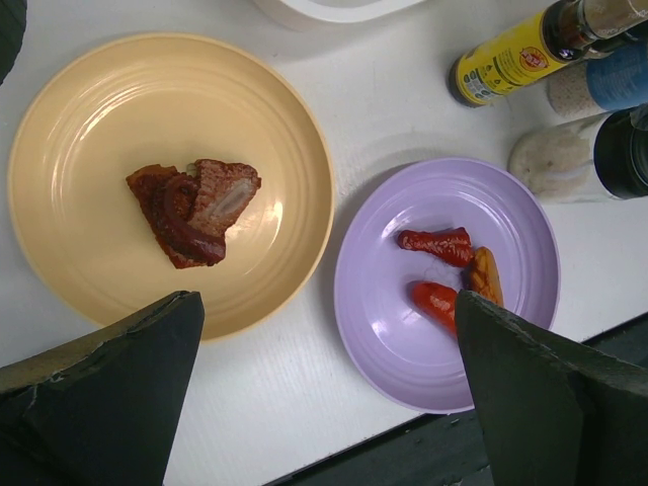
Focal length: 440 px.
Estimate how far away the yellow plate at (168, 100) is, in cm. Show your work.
True size ≈ 19.8 cm
Edge pixels: (10, 161), (332, 205)
Size in pixels = sqrt((332 - 10)^2 + (205 - 161)^2) = 325 px
Depth = focal length * true size / size in pixels = 440 * 19.8 / 325 = 26.8 cm
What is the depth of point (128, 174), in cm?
29.0
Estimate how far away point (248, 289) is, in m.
0.313
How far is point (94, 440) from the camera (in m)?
0.084
